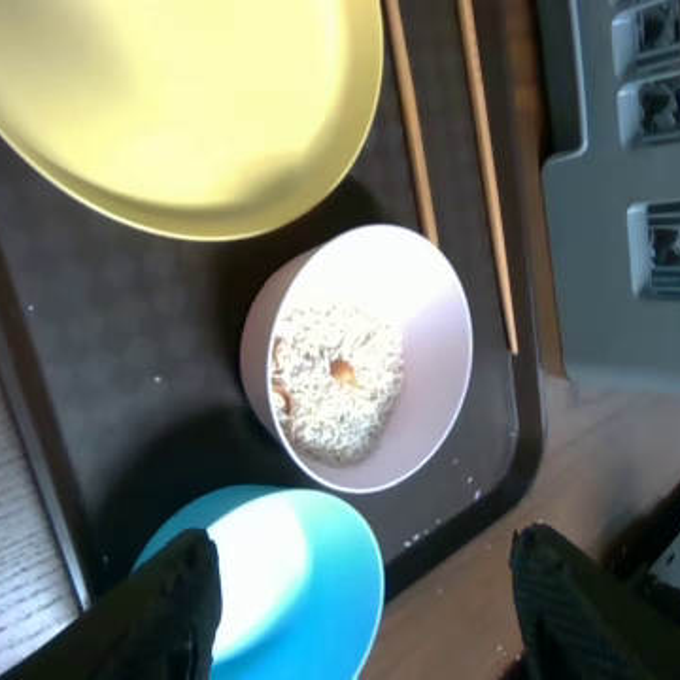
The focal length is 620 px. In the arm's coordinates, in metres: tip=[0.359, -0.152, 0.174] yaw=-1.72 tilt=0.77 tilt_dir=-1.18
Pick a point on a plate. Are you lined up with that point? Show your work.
Plate: at (186, 106)
Where the gripper would land if it went straight down: (55, 393)
Error right in the picture ≈ 0.052 m
Error up in the picture ≈ 0.115 m
Picture right, in the arm's axes = (cos(yaw), sin(yaw)) = (cos(-1.72), sin(-1.72)) = (-0.149, -0.989)
Picture up, in the arm's axes = (-sin(yaw), cos(yaw)) = (0.989, -0.149)
Move = error right · picture right + error up · picture up = 0.052 · (-0.149, -0.989) + 0.115 · (0.989, -0.149) = (0.106, -0.069) m
New position = tip + move = (0.359, -0.152) + (0.106, -0.069) = (0.465, -0.221) m
Distance to move = √(0.106² + (-0.069)²) = 0.126 m
Lined up (within 0.02 m)? 0.126 ≥ 0.02, so no
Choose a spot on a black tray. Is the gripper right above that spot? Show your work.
Black tray: at (114, 305)
Where the gripper would land if it went straight down: (55, 393)
Error right in the picture ≈ 0.023 m
Error up in the picture ≈ 0.034 m
Picture right, in the arm's axes = (cos(yaw), sin(yaw)) = (cos(-1.72), sin(-1.72)) = (-0.149, -0.989)
Picture up, in the arm's axes = (-sin(yaw), cos(yaw)) = (0.989, -0.149)
Move = error right · picture right + error up · picture up = 0.023 · (-0.149, -0.989) + 0.034 · (0.989, -0.149) = (0.030, -0.028) m
New position = tip + move = (0.359, -0.152) + (0.030, -0.028) = (0.389, -0.180) m
Distance to move = √(0.030² + (-0.028)²) = 0.041 m
Lined up (within 0.02 m)? 0.041 ≥ 0.02, so no
